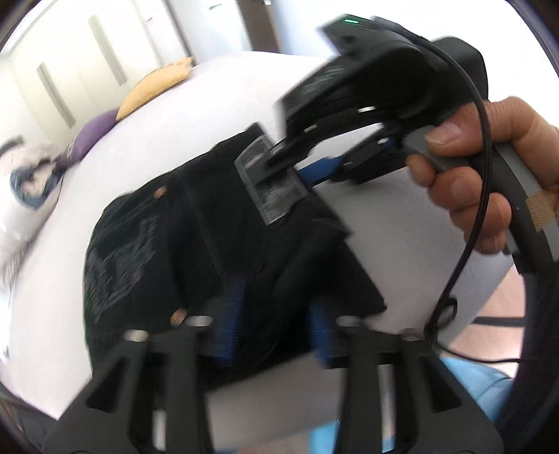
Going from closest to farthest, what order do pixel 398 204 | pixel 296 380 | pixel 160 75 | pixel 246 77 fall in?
1. pixel 296 380
2. pixel 398 204
3. pixel 246 77
4. pixel 160 75

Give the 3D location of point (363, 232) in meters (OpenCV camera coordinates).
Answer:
(0.065, 0.004, 0.150)

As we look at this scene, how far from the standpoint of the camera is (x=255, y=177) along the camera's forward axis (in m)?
0.179

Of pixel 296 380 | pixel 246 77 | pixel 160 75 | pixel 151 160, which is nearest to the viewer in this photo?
pixel 296 380

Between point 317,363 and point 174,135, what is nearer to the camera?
point 317,363

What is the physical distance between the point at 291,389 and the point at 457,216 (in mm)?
136

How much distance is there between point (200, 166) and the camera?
20.6cm

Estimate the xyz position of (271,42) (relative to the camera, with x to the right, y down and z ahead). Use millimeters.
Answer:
(-42, -2170, 1868)

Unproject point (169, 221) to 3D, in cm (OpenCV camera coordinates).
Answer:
(-9.4, -0.4, 17.8)

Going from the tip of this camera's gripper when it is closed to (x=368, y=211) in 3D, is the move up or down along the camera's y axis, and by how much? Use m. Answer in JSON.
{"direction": "up", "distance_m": 0.047}

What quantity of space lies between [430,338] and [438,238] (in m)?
0.075

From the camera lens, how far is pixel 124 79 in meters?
1.463

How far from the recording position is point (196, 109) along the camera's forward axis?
1.364ft

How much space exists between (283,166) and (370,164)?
0.227ft

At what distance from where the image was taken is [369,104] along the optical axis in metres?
0.102

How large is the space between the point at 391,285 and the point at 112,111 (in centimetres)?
128.2

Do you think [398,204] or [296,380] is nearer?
[296,380]

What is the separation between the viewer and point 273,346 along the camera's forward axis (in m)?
0.111

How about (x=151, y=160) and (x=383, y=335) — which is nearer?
(x=383, y=335)

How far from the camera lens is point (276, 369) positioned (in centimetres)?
11.1

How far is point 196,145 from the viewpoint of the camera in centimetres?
29.3

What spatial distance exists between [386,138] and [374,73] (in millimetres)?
73

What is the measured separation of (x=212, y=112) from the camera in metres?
0.365

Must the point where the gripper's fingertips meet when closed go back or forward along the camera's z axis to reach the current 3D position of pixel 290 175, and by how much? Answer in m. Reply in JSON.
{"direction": "forward", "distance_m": 0.035}

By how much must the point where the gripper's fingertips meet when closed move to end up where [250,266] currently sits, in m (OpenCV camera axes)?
(-0.017, -0.007, 0.019)

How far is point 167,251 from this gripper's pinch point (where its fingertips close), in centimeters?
9.5

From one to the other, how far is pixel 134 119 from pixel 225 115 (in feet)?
1.913
